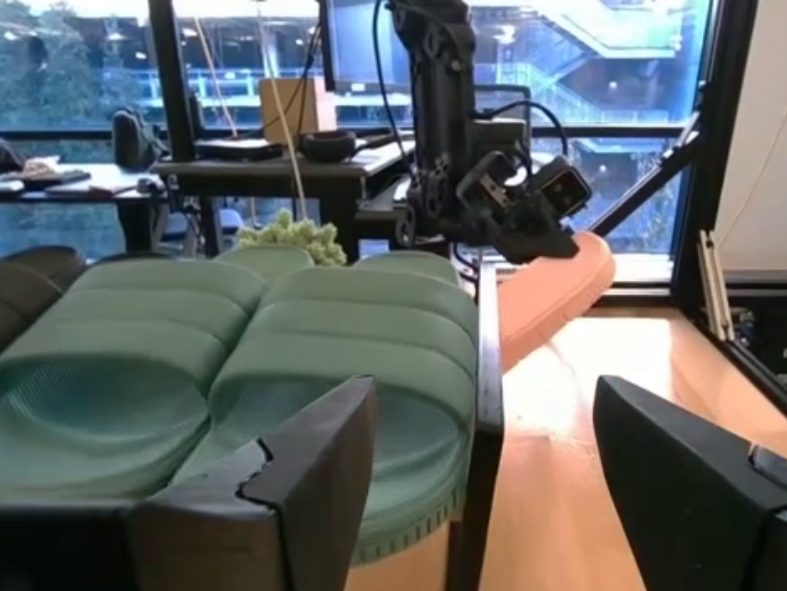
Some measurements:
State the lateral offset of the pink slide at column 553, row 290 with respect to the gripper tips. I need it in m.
0.083 m to the right

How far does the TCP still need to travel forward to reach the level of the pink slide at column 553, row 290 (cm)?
around 33.4 cm

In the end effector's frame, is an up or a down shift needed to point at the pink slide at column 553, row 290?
down

